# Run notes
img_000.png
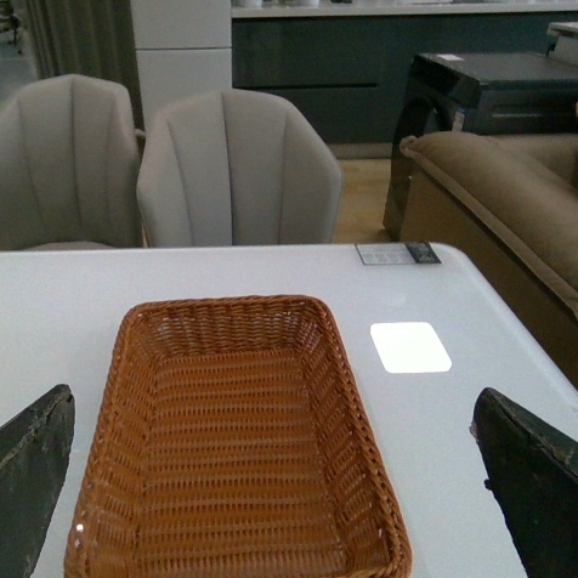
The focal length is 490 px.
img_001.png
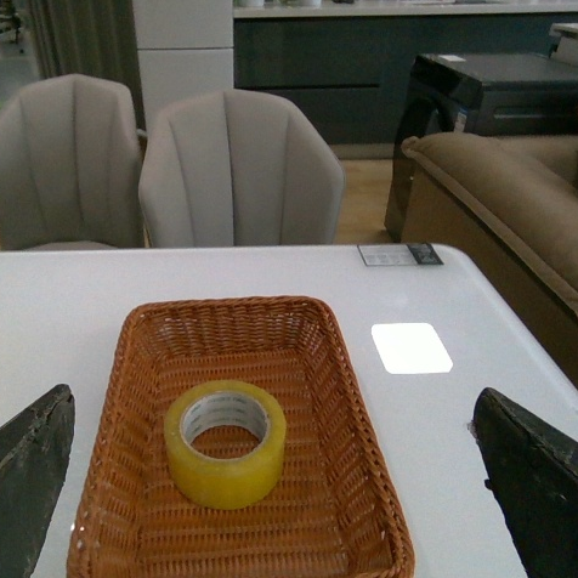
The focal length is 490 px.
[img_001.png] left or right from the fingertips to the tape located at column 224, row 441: left
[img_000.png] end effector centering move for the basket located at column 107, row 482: left: 112 millimetres / down: 262 millimetres
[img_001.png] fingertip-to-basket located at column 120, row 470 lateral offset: left: 107 millimetres
